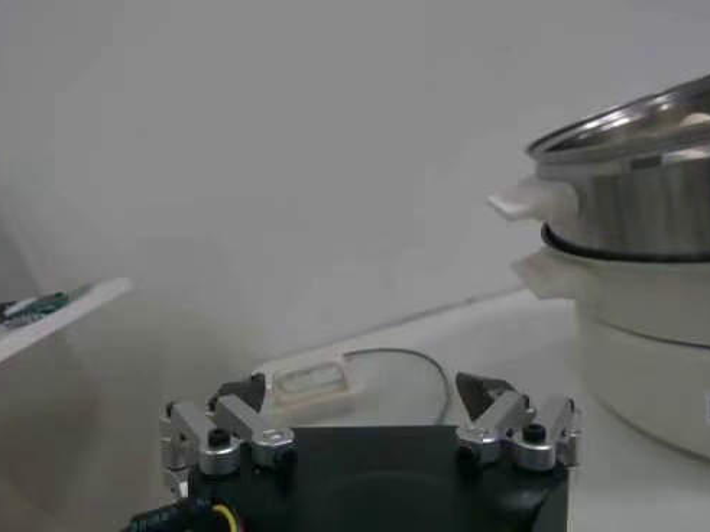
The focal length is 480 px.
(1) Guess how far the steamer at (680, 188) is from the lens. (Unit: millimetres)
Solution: 254 millimetres
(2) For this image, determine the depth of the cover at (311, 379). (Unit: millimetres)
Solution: 562 millimetres
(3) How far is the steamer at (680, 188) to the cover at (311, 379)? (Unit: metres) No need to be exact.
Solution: 0.42 metres
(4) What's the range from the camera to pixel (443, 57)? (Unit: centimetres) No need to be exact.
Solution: 63 centimetres
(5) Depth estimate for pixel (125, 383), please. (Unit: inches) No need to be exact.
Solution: 32 inches
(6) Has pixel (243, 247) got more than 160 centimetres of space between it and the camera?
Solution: No
